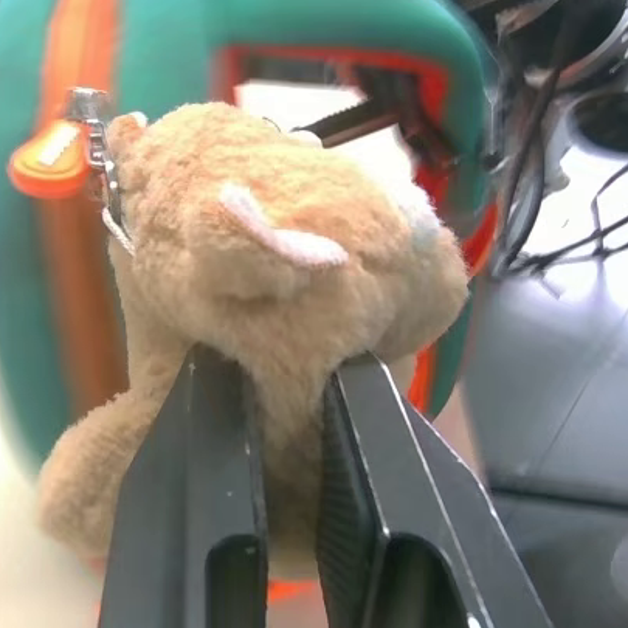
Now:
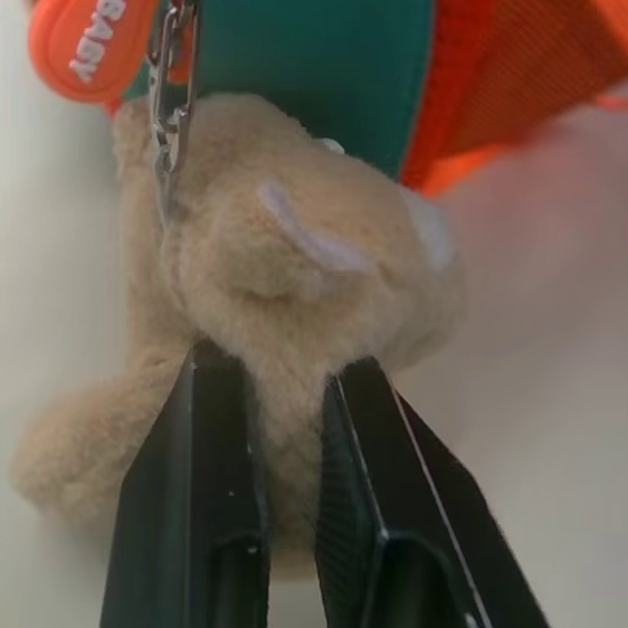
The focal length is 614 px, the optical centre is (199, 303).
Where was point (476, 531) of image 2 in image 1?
on the gripper
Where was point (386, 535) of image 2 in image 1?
on the gripper
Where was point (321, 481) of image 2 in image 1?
on the gripper
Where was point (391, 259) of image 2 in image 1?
moved
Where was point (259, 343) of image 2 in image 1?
moved
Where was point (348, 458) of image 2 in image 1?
on the gripper
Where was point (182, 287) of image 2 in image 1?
moved
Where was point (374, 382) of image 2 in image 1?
on the gripper
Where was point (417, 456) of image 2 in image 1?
on the gripper
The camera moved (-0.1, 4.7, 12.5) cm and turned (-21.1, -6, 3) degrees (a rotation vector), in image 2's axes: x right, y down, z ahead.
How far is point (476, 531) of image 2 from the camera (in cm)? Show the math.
Same point in image 1: it moves with the camera, so can't triangulate
Depth ~ 6.1 cm
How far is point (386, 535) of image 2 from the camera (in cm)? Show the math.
Same point in image 1: it moves with the camera, so can't triangulate
Depth ~ 5.9 cm
